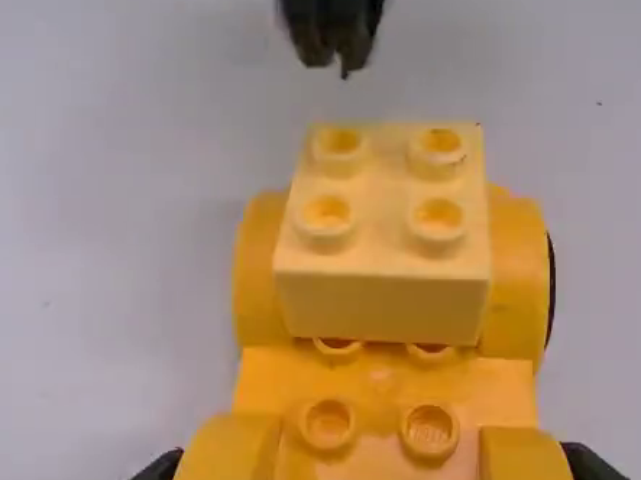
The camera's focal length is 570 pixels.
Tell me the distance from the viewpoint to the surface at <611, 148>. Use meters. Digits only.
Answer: 0.151
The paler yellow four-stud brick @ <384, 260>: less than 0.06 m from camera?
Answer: no
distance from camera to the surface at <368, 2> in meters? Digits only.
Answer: 0.078
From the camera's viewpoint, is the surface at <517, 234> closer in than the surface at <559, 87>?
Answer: yes
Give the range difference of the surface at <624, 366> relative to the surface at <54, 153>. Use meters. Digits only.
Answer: -0.055
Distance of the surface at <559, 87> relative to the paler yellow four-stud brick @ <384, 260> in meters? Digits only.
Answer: 0.115
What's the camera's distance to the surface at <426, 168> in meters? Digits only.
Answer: 0.093
